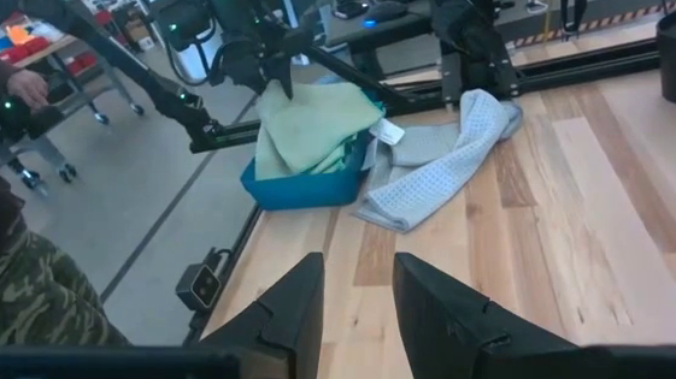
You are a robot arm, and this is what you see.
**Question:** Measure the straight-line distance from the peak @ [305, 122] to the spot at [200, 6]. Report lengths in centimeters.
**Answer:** 22.4 centimeters

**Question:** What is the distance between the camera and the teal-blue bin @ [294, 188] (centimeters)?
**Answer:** 58.8 centimeters

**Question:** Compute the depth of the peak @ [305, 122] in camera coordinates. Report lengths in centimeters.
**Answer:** 62.7 centimeters

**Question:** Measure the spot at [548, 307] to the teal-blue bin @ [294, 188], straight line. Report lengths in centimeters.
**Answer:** 35.9 centimeters

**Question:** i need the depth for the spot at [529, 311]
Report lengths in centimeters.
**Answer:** 37.9 centimeters

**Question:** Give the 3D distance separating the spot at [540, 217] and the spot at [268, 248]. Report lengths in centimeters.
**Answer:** 35.7 centimeters

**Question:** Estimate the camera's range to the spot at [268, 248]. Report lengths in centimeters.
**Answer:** 56.5 centimeters

